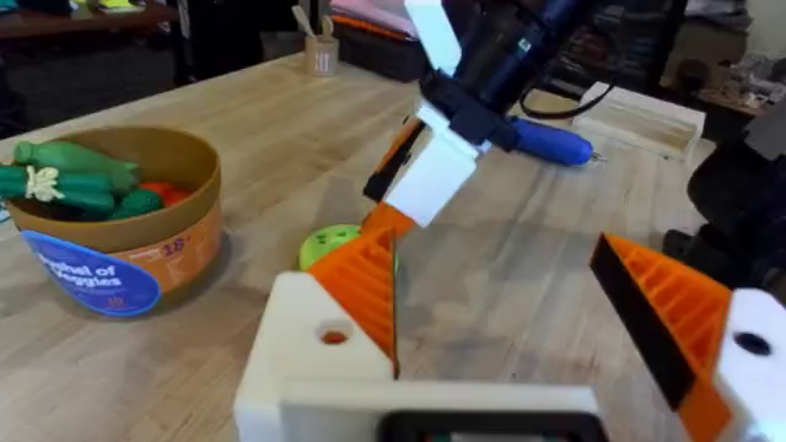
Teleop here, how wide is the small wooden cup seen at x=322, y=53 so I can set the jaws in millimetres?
57 mm
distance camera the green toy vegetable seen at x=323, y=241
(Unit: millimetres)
411 mm
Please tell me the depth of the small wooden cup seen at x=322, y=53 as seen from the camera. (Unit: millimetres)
796 mm
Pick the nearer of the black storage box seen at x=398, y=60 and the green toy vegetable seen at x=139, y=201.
The green toy vegetable
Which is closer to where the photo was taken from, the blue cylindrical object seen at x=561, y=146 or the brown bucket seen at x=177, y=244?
The brown bucket
